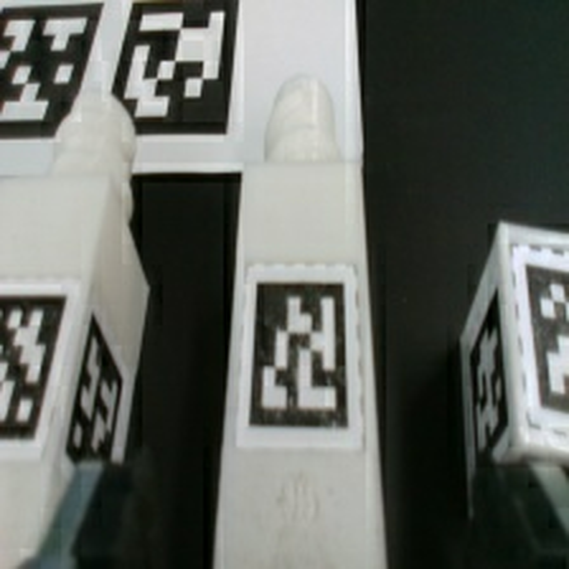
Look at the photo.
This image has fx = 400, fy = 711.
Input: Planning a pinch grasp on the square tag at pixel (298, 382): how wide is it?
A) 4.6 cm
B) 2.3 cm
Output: B
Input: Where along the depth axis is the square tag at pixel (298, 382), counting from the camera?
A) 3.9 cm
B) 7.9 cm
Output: B
